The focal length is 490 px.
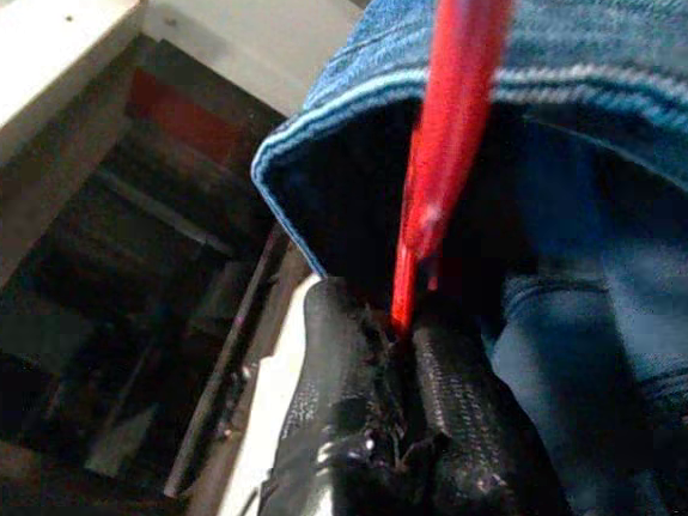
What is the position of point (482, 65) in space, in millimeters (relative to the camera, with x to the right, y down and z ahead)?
(17, -24, 58)

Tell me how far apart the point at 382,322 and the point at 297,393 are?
18 millimetres

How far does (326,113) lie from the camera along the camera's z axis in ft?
0.270

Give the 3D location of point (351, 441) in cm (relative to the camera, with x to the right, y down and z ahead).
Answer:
(0.1, 2.1, 5.5)

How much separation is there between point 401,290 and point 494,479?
0.108 ft

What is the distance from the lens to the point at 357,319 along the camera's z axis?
0.072 meters

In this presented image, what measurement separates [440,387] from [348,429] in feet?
0.048

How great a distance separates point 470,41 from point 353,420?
0.047 m

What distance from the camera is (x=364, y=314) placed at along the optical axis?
7.4 cm

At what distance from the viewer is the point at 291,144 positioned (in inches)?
3.60

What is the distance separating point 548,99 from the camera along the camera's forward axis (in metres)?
0.060

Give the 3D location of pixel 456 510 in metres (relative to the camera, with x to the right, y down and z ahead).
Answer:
(0.013, 0.029, 0.055)

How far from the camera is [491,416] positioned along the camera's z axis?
60mm

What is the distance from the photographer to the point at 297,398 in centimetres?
6.4

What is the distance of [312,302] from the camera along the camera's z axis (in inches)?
3.11

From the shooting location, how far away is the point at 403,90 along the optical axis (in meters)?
0.069
